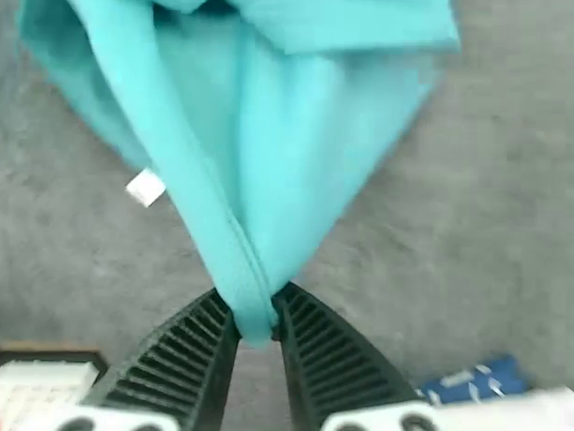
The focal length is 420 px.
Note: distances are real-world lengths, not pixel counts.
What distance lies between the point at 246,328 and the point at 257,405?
185mm

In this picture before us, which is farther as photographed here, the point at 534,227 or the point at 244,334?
the point at 534,227

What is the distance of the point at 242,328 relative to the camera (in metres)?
0.121

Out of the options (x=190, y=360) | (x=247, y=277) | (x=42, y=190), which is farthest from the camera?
(x=42, y=190)

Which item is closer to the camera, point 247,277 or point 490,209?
point 247,277

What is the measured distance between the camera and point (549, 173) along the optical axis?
233 mm

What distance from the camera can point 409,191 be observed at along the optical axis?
0.763 ft

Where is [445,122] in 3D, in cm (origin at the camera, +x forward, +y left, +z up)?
(21.9, -8.3, 4.9)

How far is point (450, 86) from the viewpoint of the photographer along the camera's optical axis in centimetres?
21.2

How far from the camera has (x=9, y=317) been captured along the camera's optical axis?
24.8cm

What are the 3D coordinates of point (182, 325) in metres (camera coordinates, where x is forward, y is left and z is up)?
(0.104, 0.026, -0.027)

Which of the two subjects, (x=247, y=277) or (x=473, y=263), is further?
(x=473, y=263)

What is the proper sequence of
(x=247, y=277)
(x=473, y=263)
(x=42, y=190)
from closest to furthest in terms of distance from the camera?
(x=247, y=277), (x=42, y=190), (x=473, y=263)

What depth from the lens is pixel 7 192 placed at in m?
0.222

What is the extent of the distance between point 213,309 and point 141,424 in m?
0.044

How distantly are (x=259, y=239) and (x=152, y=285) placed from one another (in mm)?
145

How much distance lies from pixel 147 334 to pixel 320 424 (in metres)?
0.205

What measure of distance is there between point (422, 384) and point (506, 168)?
0.153 metres

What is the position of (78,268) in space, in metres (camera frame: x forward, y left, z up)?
(0.240, 0.119, -0.030)

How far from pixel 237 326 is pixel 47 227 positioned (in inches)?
6.37

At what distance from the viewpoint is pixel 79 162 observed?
21.8cm

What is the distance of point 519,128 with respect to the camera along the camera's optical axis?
0.730 ft

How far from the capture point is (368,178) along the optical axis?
0.750ft
